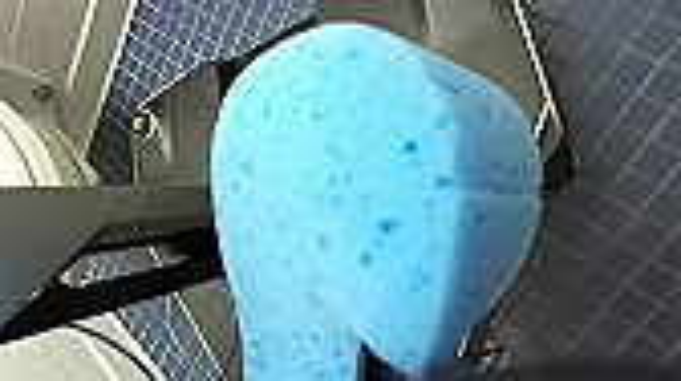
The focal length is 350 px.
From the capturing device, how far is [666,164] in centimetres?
54.6

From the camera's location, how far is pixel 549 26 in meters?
0.602

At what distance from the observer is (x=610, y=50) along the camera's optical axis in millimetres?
567

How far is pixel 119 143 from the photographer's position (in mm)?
1123

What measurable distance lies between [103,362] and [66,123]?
0.737m

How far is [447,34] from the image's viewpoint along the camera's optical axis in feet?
1.312

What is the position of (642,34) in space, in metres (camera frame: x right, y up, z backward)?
(0.488, 0.249, -0.549)

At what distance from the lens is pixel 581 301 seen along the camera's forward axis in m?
0.605

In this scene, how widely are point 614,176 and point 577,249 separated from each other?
0.438ft

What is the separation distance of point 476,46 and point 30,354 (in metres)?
1.269

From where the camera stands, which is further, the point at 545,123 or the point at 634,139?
the point at 634,139

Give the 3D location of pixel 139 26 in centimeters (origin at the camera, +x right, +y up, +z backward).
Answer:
(-57.6, 50.6, -106.2)

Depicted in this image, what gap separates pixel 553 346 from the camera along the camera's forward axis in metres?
0.625

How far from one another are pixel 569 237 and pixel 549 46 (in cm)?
33.0

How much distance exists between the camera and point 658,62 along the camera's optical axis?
0.543 metres

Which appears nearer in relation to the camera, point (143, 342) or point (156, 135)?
point (156, 135)

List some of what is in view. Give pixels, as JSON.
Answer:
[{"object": "sponge", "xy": [374, 192]}]

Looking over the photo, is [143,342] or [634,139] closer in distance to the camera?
[634,139]
